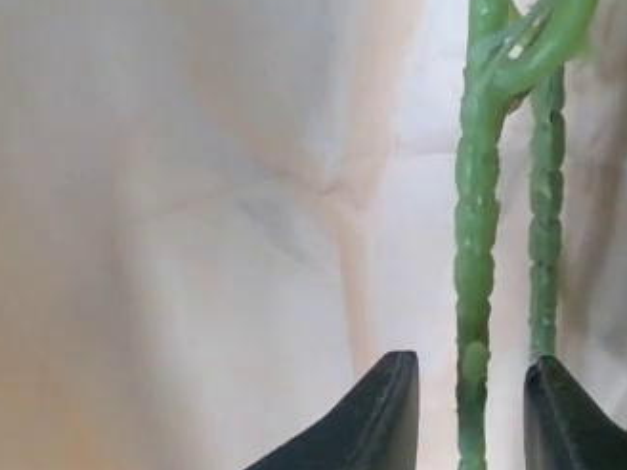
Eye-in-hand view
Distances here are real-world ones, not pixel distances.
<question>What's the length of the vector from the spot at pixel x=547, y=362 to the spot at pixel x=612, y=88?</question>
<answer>Estimated: 4.6cm.</answer>
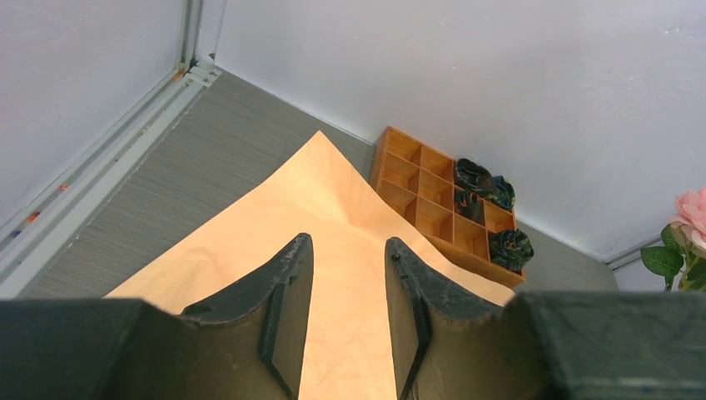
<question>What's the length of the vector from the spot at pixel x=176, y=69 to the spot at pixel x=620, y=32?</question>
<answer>Estimated: 82.4cm.</answer>
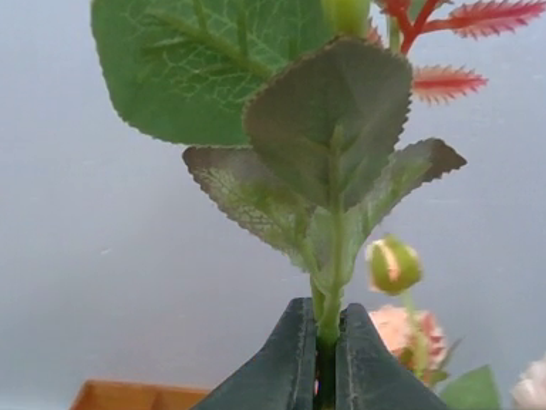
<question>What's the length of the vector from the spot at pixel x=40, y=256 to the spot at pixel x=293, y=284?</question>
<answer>Estimated: 27.6cm.</answer>
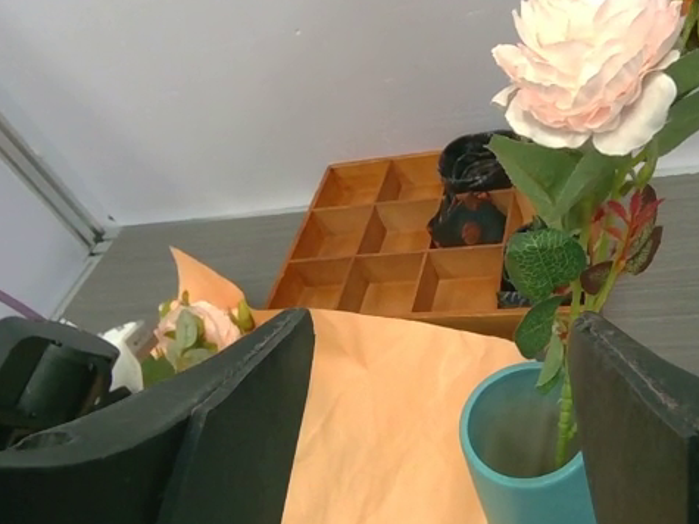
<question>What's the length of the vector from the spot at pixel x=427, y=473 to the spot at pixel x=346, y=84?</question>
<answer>Estimated: 45.1cm.</answer>
